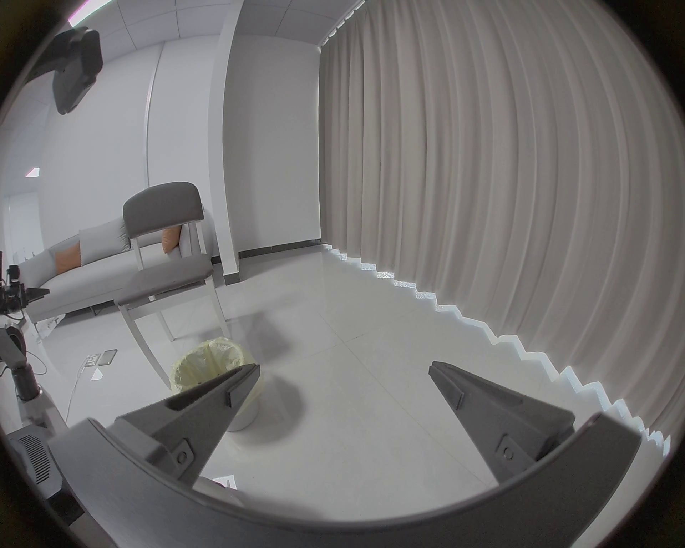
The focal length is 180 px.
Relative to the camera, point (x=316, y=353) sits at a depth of 80.4 cm.
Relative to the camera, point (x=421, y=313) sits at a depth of 107.2 cm.
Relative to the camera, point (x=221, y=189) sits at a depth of 119.3 cm.
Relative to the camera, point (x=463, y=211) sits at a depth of 85.6 cm.
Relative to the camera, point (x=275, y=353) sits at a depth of 79.6 cm.
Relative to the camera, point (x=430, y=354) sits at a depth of 76.3 cm.
